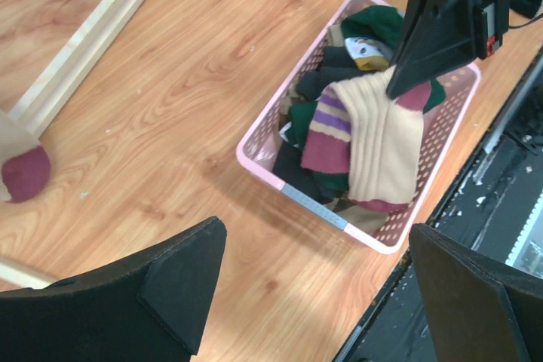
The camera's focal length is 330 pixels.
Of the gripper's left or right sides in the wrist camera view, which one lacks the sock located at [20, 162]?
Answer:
right
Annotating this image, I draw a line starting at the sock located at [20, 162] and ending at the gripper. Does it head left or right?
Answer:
right
